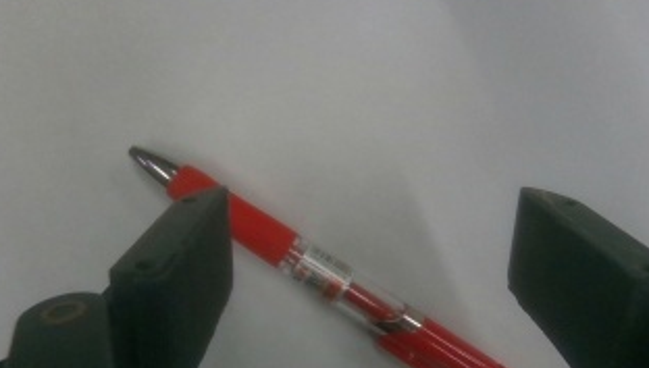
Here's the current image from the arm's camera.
[INFO] distance from camera to pixel [358, 213] (cm): 14.3
[INFO] the red pen at [348, 296] depth estimate (cm): 13.1
[INFO] pixel [48, 235] camera range (cm): 13.8
[INFO] Euclidean distance the red pen at [348, 296] to pixel [304, 159] (cm): 4.5
[INFO] estimated 3D distance, pixel [48, 235] to pixel [550, 269] (cm): 13.7
